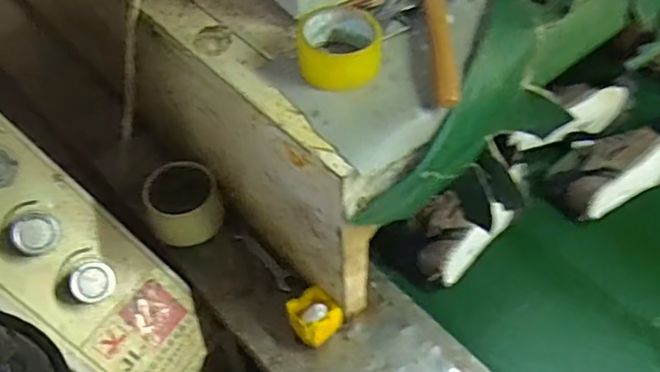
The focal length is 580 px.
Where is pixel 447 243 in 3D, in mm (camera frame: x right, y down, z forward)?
(183, 89, 890)

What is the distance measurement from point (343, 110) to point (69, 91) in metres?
0.791

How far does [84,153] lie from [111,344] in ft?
1.291

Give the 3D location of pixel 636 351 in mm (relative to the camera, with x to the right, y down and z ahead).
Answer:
(467, 252, 872)

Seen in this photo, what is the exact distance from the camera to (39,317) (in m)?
0.786

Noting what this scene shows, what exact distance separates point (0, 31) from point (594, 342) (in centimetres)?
140.9

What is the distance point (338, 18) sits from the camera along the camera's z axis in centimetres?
66.4

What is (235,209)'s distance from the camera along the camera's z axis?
913mm

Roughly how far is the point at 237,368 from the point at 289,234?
1.706 feet

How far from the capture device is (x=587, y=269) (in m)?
0.968

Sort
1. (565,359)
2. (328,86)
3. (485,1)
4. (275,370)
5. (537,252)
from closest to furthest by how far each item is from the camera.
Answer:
(328,86)
(485,1)
(275,370)
(565,359)
(537,252)

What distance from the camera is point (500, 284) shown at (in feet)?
3.159

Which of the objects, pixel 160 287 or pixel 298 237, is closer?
pixel 298 237

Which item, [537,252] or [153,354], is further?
[537,252]

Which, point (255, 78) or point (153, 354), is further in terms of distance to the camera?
point (153, 354)

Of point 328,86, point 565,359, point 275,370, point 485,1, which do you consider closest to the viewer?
point 328,86

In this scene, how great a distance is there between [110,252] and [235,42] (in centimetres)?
37.4

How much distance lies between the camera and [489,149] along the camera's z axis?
0.743 metres

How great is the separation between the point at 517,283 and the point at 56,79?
1013mm

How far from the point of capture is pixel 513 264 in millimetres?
984

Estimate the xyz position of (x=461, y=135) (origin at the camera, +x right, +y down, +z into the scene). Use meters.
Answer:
(0.155, -0.060, 0.680)

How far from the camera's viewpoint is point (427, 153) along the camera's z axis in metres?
0.654

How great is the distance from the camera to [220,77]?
0.683 meters
